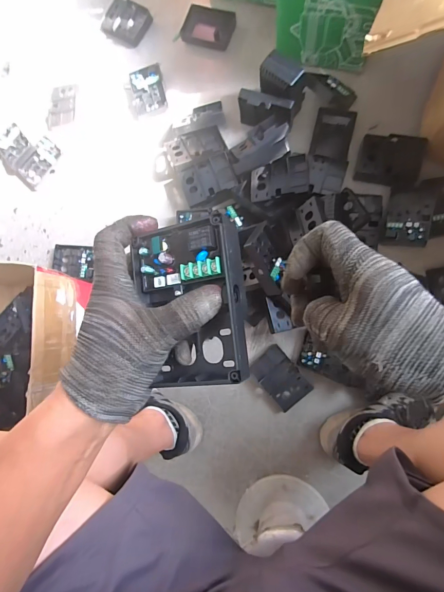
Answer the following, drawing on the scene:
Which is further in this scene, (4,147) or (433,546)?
(4,147)

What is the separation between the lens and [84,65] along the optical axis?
83.3cm

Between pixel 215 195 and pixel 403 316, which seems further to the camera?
pixel 215 195

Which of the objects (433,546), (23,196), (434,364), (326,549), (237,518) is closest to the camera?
(434,364)

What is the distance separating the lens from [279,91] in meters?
0.67

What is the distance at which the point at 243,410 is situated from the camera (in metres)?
0.72

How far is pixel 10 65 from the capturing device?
878 mm

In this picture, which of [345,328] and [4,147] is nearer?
[345,328]

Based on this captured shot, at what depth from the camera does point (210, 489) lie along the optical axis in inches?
28.17

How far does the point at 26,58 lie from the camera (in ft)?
2.85

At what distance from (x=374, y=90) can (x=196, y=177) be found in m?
0.48

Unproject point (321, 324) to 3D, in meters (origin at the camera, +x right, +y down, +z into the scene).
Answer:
(0.070, 0.020, 0.227)

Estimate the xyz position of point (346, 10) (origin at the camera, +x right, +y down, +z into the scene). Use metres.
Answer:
(0.237, -0.543, 0.614)

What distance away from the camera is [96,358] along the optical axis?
0.717 feet

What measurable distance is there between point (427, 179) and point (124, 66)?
30.11 inches

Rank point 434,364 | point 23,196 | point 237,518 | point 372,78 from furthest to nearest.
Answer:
point 23,196, point 372,78, point 237,518, point 434,364

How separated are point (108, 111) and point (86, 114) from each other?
0.06 m

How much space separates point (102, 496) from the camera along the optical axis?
1.234 feet

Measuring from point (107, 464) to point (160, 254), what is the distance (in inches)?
12.93

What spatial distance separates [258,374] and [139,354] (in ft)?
1.67

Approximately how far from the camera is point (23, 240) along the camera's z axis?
84.6 centimetres

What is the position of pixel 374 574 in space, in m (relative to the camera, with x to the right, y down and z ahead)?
(0.155, 0.284, 0.329)

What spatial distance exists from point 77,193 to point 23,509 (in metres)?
0.77
